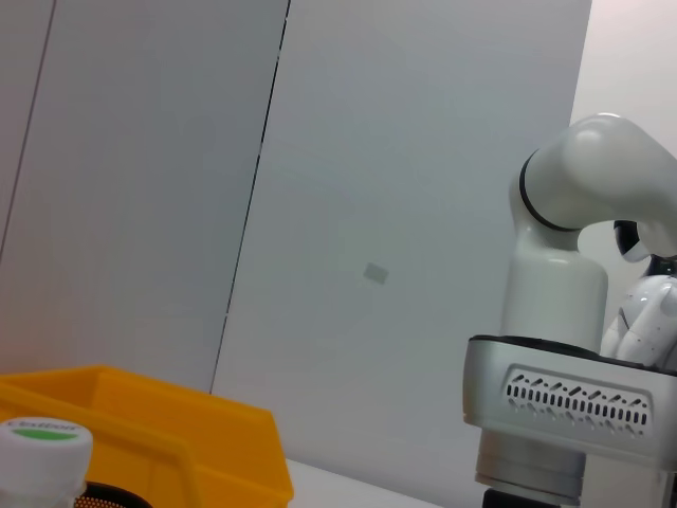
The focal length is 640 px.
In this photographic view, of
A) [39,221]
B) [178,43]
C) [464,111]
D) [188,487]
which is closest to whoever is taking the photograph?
[188,487]

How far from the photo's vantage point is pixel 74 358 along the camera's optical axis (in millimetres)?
612

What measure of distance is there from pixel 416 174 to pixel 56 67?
455 mm

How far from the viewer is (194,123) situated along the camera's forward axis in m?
0.729

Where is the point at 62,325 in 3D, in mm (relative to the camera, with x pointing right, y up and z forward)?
(-243, -62, 588)

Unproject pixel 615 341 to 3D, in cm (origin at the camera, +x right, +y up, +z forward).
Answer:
(84.6, -25.2, 193.9)

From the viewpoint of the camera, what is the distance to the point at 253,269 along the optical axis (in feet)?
2.885

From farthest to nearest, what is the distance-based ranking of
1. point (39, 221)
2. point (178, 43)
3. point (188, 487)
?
1. point (178, 43)
2. point (39, 221)
3. point (188, 487)

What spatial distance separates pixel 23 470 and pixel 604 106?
7.588 ft

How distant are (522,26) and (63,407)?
27.05 inches

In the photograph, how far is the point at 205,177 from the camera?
2.531 feet

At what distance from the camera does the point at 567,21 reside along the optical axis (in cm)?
80.9

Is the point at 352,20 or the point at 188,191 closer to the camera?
the point at 188,191

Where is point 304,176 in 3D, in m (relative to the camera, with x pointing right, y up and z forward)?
(-0.037, 0.110, 0.873)

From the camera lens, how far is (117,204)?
2.068ft

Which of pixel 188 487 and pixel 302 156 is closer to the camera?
pixel 188 487

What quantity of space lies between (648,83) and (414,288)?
69.02 inches

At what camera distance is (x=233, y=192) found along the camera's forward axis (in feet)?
2.759

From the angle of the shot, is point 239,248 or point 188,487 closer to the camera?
point 188,487

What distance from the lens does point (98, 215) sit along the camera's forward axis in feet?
1.991

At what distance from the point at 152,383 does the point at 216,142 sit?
0.319m

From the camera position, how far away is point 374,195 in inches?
33.37

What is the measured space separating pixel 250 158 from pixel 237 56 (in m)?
0.136
